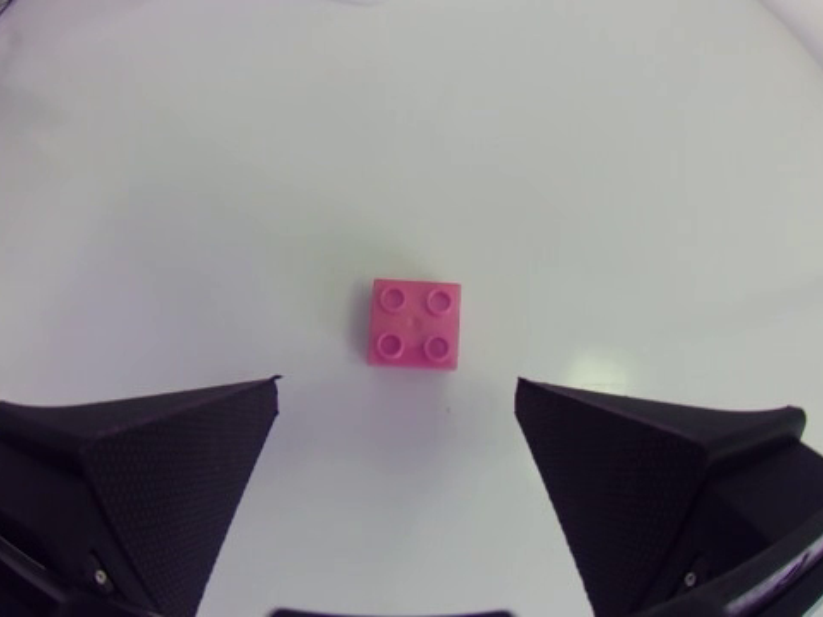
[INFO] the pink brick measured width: 3.2 centimeters.
